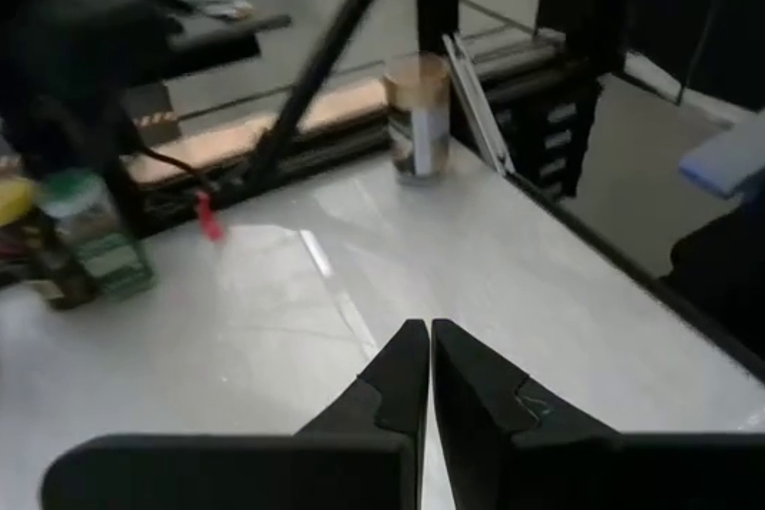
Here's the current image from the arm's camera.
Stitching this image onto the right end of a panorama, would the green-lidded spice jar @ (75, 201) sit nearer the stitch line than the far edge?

yes

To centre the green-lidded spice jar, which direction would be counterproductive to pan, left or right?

right

